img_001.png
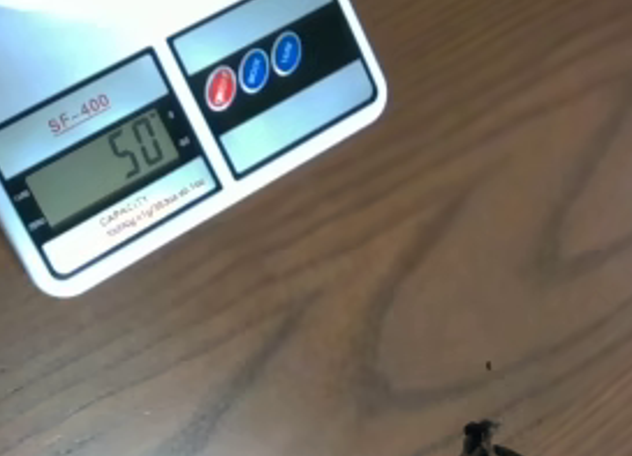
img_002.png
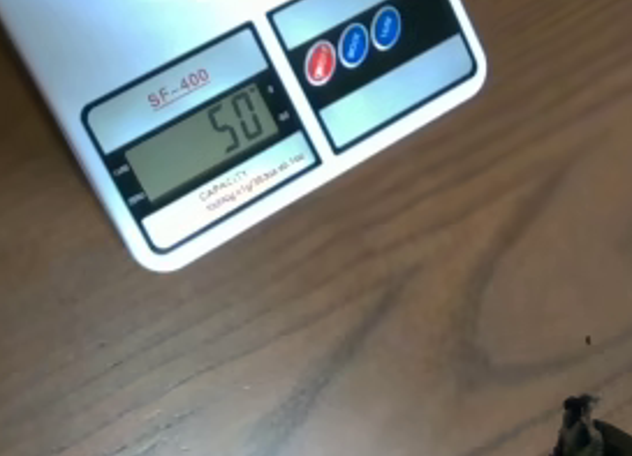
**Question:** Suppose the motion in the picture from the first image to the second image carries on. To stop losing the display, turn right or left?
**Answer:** right

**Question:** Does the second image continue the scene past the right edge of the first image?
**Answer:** no

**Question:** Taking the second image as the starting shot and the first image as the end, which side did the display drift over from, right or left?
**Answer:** right

